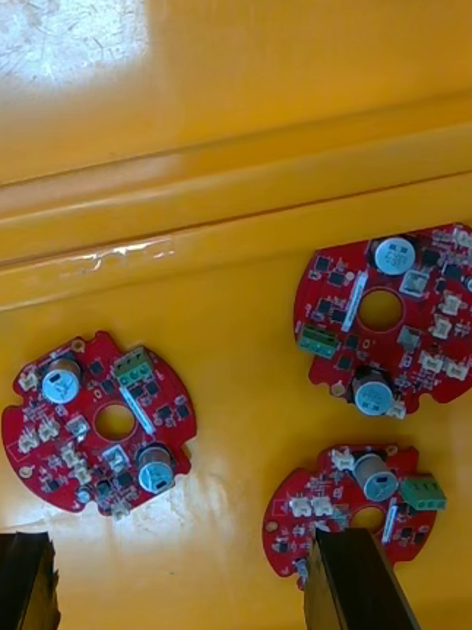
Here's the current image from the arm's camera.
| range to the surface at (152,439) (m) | 0.282 |
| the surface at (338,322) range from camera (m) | 0.265 |
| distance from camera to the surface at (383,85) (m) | 0.235 |
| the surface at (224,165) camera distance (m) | 0.193 |
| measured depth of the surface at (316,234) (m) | 0.190 |
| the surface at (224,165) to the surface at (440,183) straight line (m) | 0.070 |
